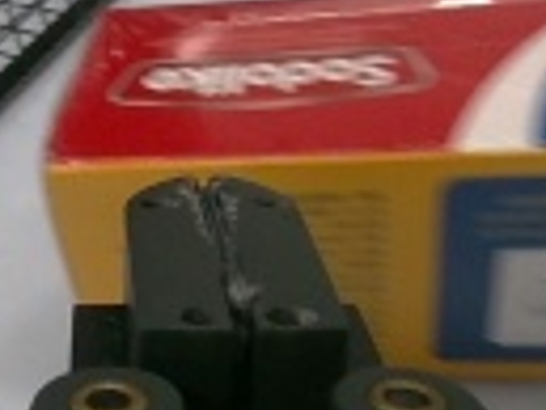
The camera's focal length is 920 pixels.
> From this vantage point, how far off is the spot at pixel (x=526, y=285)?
about 6.0 inches
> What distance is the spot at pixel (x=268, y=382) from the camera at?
about 3.1 inches
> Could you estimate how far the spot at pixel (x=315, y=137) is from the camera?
about 5.6 inches
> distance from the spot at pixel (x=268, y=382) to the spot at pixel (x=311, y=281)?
about 0.5 inches
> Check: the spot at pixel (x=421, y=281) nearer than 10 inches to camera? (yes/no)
yes
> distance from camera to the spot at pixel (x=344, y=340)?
about 3.2 inches
